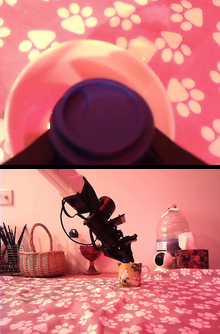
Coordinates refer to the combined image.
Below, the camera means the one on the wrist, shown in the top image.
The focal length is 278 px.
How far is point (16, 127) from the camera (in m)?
0.13
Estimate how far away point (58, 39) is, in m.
0.24
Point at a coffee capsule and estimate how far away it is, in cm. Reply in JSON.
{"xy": [101, 121], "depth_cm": 8.5}
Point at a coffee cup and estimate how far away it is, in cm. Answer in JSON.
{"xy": [23, 93], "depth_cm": 14.1}
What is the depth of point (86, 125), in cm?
8.5
